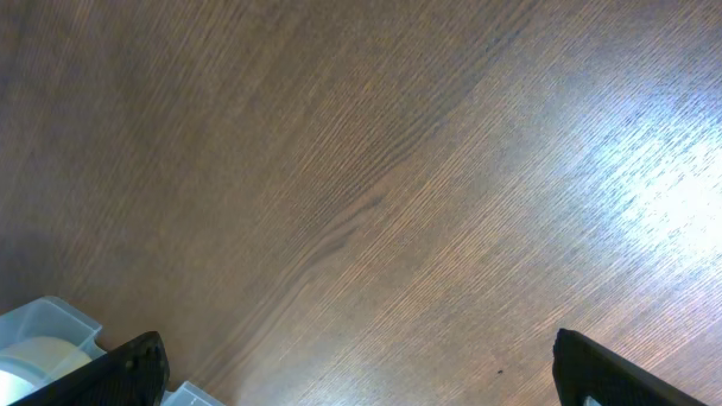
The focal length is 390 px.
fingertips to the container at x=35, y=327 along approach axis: 22.7 cm
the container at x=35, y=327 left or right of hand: left
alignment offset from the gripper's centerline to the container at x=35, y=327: left 32.0 cm and down 19.3 cm
